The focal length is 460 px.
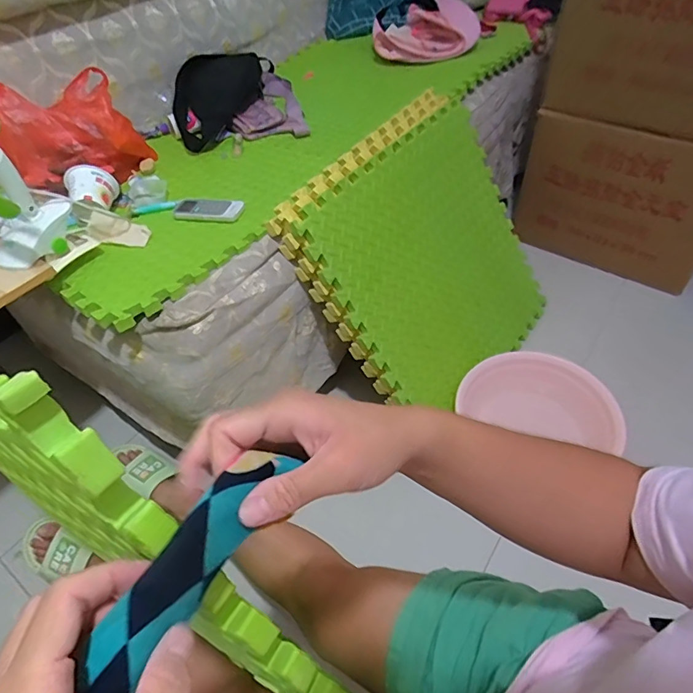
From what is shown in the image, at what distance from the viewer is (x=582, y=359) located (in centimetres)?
165.0

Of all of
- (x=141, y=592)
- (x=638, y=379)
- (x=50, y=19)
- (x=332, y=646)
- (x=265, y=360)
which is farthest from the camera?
(x=638, y=379)

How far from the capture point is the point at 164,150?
3.619 feet

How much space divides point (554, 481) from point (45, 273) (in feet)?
2.42

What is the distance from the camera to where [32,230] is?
2.358 ft

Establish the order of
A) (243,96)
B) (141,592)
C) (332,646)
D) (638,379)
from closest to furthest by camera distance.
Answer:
(141,592), (332,646), (243,96), (638,379)

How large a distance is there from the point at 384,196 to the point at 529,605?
0.71 m

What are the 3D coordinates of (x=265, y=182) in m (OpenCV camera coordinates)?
(-0.173, -0.350, 0.983)

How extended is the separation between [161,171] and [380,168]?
1.683 ft

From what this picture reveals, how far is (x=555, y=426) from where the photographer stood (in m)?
1.13

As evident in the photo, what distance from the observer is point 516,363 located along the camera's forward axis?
106.8 centimetres

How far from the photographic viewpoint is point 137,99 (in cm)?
117.9

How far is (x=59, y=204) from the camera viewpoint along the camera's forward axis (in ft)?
2.44

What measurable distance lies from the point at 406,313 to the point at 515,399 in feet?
1.29

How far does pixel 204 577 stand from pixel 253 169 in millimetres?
967

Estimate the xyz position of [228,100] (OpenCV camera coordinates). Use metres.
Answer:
(-0.312, -0.652, 1.219)

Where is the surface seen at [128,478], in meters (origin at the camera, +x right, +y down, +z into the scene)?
(-0.418, 0.253, 0.883)

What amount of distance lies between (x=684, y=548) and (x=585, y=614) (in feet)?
0.73

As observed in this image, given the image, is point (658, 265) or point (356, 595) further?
point (658, 265)

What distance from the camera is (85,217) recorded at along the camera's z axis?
893 millimetres

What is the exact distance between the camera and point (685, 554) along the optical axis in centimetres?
28.1

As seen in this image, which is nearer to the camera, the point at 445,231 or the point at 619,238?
the point at 445,231

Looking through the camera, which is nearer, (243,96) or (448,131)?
(448,131)
